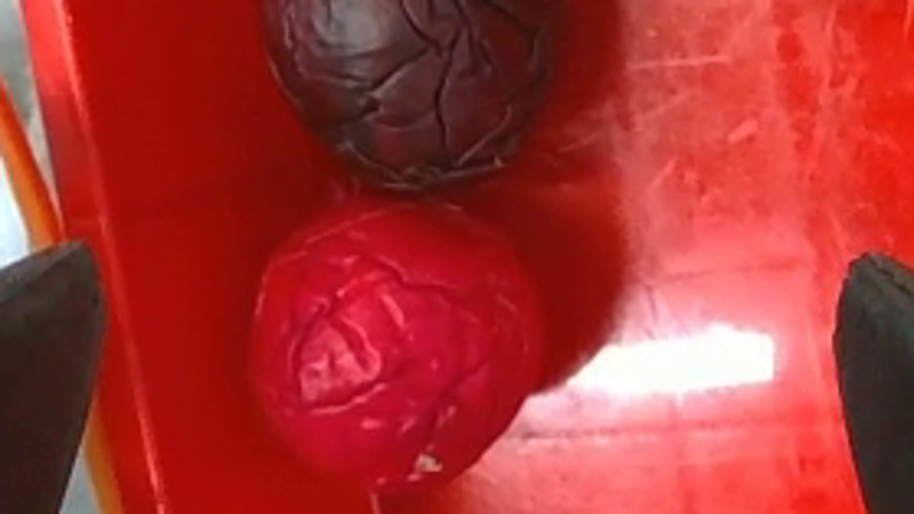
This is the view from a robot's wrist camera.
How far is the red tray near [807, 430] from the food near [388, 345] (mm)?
102 mm
